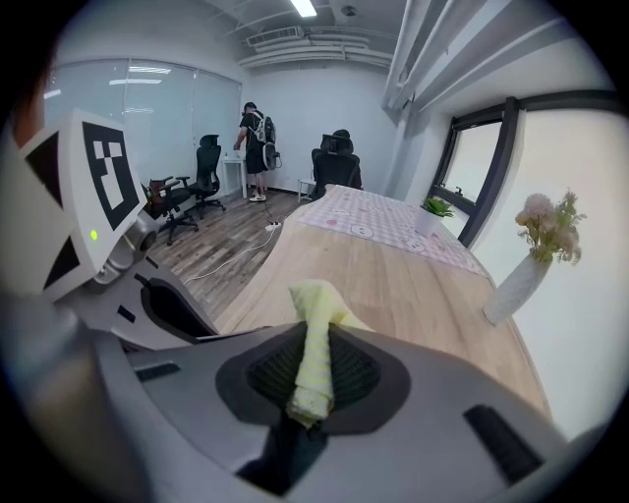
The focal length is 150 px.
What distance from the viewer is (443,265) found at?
37.3 cm

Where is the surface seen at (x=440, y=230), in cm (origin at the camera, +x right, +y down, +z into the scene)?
(62.7, -11.2, 63.3)

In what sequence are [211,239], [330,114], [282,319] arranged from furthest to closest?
[330,114] > [211,239] > [282,319]

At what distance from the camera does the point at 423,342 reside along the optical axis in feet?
0.609

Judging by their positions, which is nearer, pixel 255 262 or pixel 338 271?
pixel 338 271

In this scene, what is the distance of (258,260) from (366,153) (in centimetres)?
254.6

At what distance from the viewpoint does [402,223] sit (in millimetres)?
595

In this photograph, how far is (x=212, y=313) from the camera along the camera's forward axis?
89.0 centimetres

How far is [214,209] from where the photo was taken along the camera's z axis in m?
2.221

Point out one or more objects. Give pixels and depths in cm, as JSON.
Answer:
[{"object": "yellow cloth", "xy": [316, 339], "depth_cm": 9.6}]

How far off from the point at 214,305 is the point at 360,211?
1.161 metres

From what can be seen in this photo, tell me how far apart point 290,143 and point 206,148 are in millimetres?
1662

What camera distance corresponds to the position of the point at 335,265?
31.3 cm

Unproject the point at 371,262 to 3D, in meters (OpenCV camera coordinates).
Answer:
(0.123, 0.025, 0.337)

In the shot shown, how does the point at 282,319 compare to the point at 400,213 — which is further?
the point at 400,213

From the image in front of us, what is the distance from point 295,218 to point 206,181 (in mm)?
2166

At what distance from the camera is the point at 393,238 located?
1.514 feet

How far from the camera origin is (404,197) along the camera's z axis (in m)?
1.750
